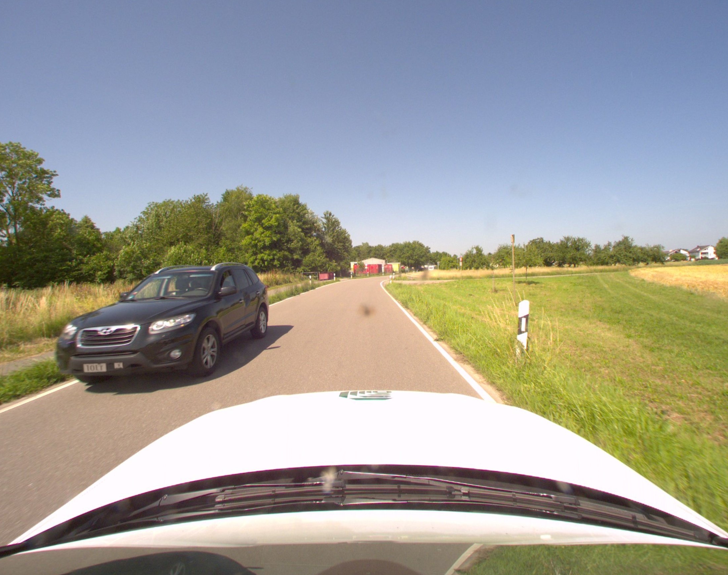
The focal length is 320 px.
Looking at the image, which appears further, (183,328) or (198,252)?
(198,252)

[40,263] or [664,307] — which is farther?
[40,263]

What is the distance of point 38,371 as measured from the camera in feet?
16.2

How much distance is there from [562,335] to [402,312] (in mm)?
4859

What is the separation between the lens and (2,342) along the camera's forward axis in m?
8.05

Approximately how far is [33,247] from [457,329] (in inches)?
1795

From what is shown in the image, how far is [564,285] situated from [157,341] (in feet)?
122

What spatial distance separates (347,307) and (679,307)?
14.1m

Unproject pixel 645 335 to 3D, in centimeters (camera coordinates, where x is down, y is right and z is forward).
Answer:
(131, 790, 929)

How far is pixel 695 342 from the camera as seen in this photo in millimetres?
8369

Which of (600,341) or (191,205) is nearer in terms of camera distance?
(600,341)

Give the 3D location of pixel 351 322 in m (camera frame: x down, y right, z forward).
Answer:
(0.98, -0.38, 9.48)

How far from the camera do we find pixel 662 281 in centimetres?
2819

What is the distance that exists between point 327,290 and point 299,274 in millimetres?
16832

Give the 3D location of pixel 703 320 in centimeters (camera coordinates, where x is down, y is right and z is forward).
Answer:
(104, 1107, 1074)

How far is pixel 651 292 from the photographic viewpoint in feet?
68.1

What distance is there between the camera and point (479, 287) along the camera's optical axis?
1207 inches

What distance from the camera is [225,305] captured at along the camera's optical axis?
5.64 meters

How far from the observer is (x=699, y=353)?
758 cm

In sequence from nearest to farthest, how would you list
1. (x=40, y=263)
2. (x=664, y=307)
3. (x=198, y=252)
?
(x=664, y=307), (x=40, y=263), (x=198, y=252)

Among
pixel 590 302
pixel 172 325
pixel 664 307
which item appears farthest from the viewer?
pixel 590 302

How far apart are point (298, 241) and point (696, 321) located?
4488 cm

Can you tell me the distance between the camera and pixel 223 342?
564 centimetres
